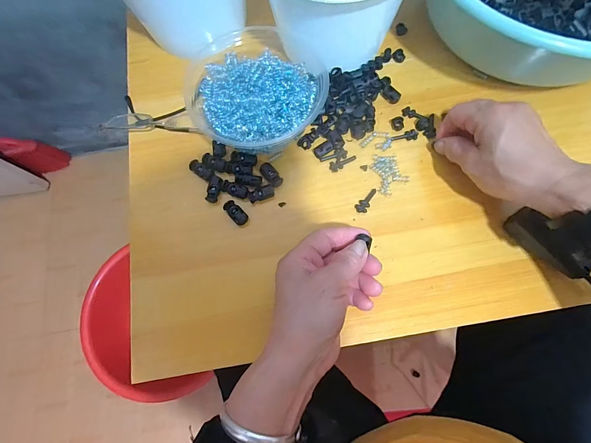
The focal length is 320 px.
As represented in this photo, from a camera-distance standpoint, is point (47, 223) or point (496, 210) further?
point (47, 223)

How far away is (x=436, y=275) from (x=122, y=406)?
795 mm

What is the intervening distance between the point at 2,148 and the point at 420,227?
3.547 feet

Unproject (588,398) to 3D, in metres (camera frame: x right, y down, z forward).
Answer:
(0.291, 0.176, 0.315)

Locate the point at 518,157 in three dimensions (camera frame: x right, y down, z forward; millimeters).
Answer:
(175, -50, 249)

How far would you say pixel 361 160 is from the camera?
0.337 metres

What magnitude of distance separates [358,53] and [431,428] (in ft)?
1.266

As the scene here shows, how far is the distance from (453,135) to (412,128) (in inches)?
2.02

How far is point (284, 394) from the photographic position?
20.7cm

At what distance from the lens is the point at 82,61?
671 mm

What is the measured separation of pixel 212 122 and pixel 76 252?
2.702 ft

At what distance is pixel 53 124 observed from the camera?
84.1cm

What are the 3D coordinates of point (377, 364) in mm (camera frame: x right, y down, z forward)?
(191, 333, 737)

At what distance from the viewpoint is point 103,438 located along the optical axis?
743 millimetres

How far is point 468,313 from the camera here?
29.0 centimetres

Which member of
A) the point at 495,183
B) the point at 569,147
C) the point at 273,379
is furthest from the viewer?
the point at 569,147

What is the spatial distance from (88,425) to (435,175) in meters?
0.941

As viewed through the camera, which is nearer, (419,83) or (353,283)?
(353,283)

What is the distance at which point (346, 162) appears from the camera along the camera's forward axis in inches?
13.27

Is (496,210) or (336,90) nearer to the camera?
(496,210)

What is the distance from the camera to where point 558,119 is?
1.138 ft

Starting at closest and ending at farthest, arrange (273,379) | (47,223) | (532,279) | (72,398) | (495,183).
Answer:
(273,379), (495,183), (532,279), (72,398), (47,223)

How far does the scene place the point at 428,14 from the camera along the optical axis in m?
0.373
